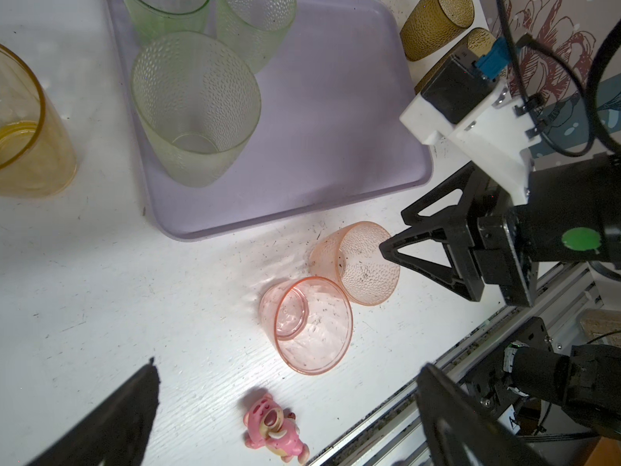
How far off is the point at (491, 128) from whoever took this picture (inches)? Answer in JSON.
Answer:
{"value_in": 6.9}
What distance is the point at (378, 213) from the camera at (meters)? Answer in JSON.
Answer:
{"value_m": 0.365}
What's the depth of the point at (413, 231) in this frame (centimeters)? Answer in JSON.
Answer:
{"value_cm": 21.2}
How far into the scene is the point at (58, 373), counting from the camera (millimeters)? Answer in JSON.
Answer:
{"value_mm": 198}
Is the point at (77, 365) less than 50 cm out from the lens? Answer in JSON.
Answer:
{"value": true}
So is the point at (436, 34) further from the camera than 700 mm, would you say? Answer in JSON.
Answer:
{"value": false}
